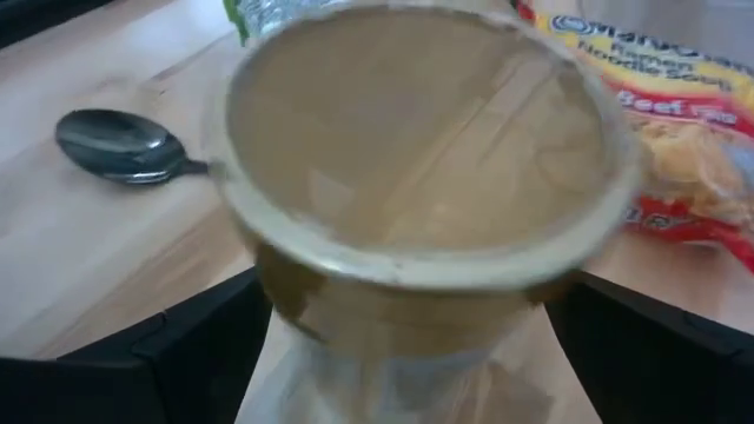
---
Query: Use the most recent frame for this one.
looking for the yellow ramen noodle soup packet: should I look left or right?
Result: right
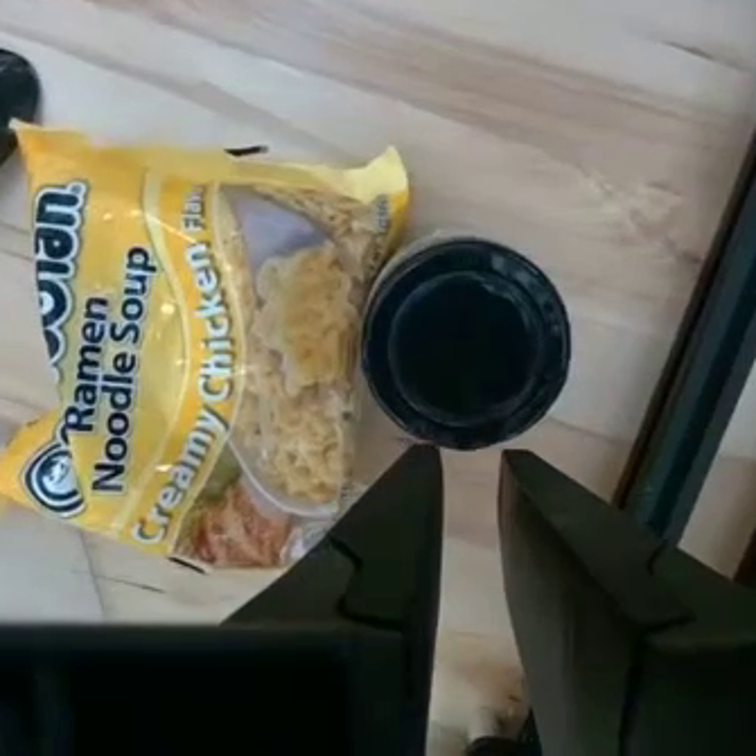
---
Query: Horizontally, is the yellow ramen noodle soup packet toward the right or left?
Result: left
